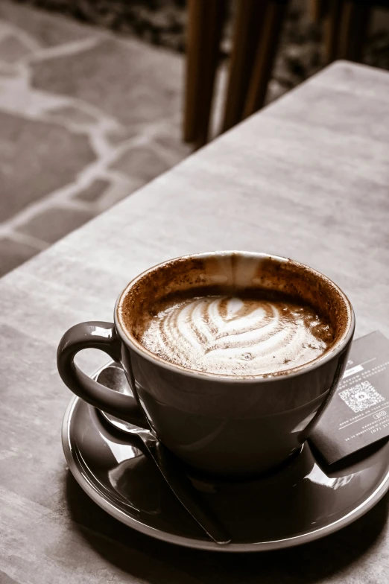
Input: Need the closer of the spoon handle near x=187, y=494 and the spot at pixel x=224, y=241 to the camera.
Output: The spoon handle near x=187, y=494
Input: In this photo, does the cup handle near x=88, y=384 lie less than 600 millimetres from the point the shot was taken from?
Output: Yes
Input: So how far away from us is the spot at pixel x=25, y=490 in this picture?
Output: 437 millimetres
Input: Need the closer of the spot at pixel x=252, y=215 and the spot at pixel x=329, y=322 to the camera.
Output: The spot at pixel x=329, y=322
